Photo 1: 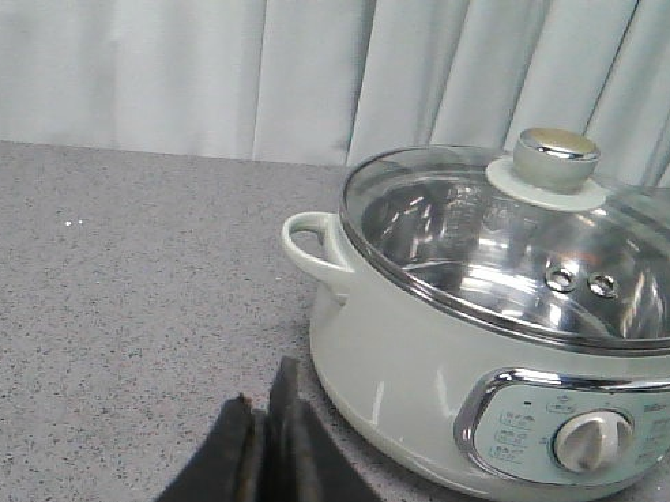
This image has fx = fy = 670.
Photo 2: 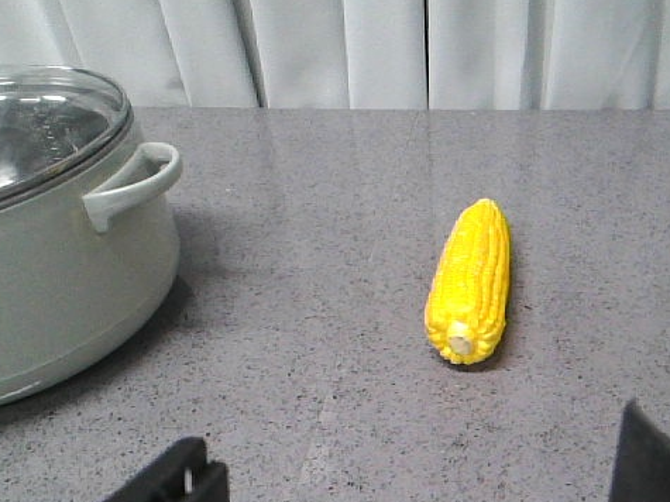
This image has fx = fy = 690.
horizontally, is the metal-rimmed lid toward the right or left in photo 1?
Right
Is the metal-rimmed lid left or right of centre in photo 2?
Left
